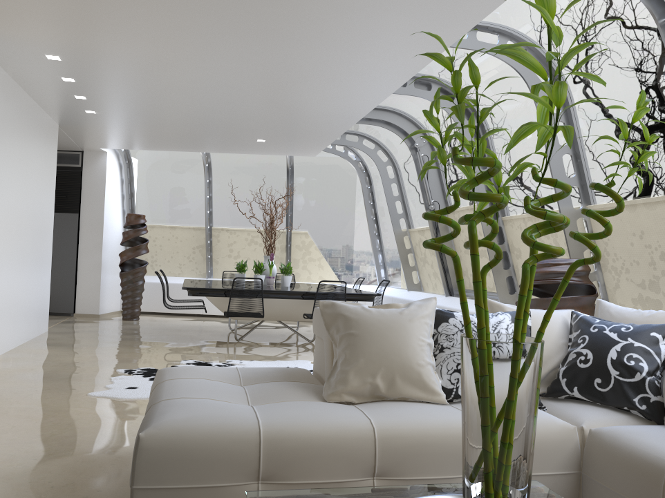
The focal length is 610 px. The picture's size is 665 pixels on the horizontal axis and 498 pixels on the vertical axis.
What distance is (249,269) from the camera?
473 inches

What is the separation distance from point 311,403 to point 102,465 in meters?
1.29

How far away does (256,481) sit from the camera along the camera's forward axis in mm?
2321

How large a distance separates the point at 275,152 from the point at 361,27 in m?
5.52

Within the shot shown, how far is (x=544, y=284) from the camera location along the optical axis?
5070 millimetres

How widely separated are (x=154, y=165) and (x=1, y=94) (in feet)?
18.2

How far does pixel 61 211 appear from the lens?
10.7 meters

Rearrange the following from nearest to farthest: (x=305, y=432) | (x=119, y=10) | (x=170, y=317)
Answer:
(x=305, y=432) < (x=119, y=10) < (x=170, y=317)

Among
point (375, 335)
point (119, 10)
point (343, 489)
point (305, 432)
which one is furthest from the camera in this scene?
point (119, 10)

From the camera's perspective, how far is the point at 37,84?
259 inches

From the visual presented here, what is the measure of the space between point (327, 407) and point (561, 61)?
170 cm

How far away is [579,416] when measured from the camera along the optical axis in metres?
2.75

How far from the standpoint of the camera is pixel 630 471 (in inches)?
92.1

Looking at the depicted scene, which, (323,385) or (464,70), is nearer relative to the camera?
(323,385)

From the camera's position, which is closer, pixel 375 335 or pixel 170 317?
pixel 375 335

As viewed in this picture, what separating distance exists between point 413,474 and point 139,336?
664 centimetres

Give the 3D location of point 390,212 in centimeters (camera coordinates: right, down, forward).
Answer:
(94, -60, 1002)

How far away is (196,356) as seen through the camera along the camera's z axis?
6931mm

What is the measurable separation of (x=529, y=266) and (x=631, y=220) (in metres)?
4.12

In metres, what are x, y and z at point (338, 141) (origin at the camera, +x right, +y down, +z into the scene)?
(0.09, -1.72, 9.83)

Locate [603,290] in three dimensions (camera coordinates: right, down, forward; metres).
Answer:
(2.47, 0.38, 5.62)

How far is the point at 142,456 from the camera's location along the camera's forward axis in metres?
2.22

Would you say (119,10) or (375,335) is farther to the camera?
(119,10)
